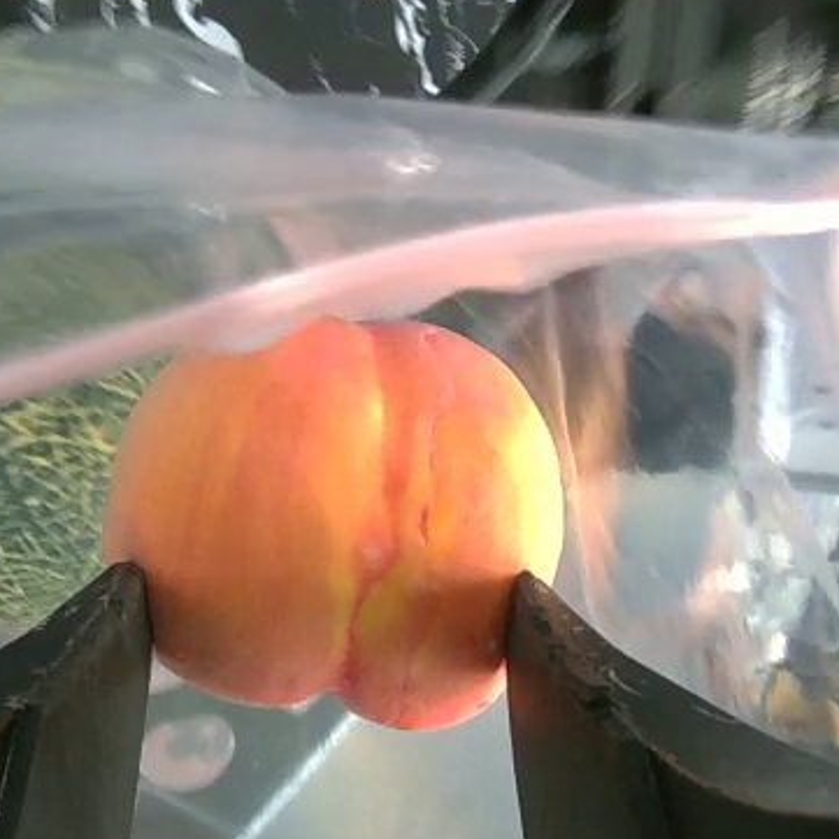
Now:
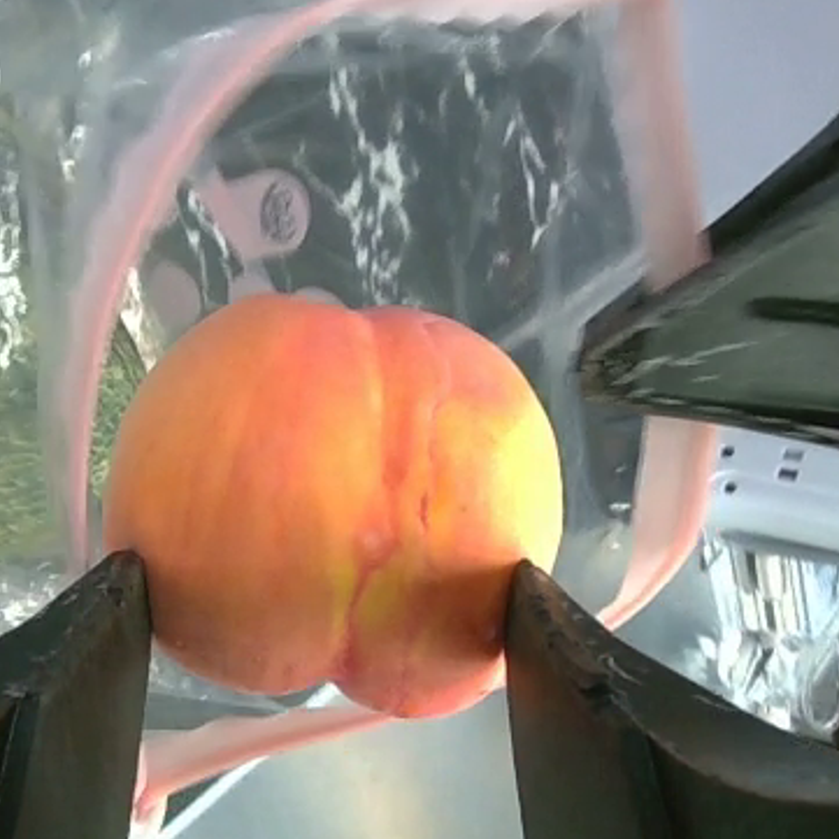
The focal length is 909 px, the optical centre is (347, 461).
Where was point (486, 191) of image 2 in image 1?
hidden
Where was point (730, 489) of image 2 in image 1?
[827, 433]
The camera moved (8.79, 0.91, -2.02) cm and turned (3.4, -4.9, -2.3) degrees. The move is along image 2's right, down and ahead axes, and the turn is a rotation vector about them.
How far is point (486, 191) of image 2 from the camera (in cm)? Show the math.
Same point in image 1: hidden, so can't triangulate
Depth by eye ≈ 59.4 cm
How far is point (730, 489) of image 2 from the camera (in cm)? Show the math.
Same point in image 1: (827, 433)
Lens distortion: small
Corrected for the turn = (827, 433) rotated by (-3.4, 4.9, 2.3) degrees = (931, 509)
Shift in x = 931 - 730 = 201 px
Pixels from centre = 931 - 347 = 584 px
Depth = (focal length * move right - pixels from centre * move ahead) / shift = (909 * 8.79 - 584 * (-2.02)) / 201 = (7990.11 - (-1179.68)) / 201 = 9169.79 / 201 = 45.6 cm
